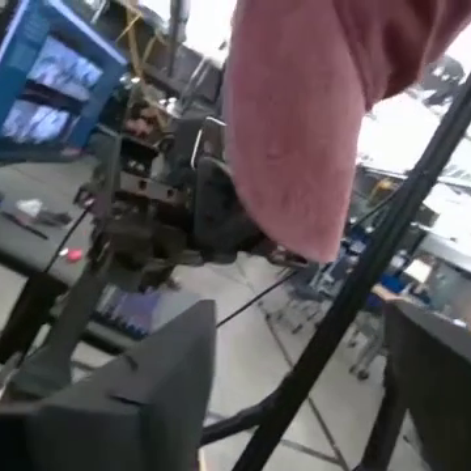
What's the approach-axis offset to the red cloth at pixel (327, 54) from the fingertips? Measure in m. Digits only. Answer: 0.067
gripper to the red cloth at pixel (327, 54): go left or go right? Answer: right
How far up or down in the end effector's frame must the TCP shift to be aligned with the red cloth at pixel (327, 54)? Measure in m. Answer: up: 0.066
